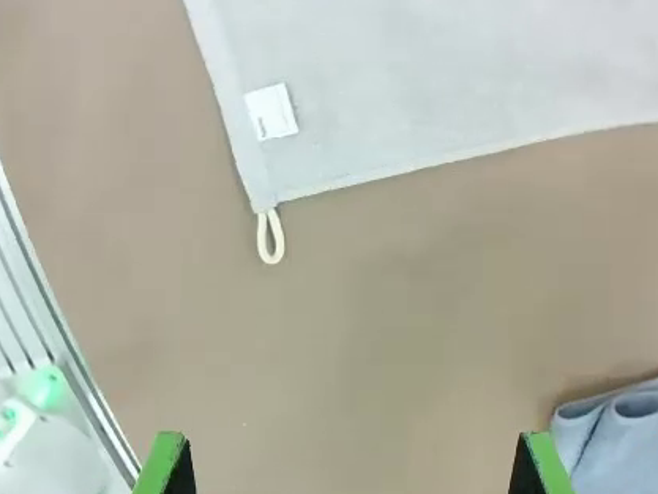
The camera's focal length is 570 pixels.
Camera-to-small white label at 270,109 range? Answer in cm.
Close to 34.6cm.
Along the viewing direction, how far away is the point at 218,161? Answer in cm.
Maybe 35.8cm.
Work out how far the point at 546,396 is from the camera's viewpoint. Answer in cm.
Its depth is about 42.2cm.
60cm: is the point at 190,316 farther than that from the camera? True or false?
False.
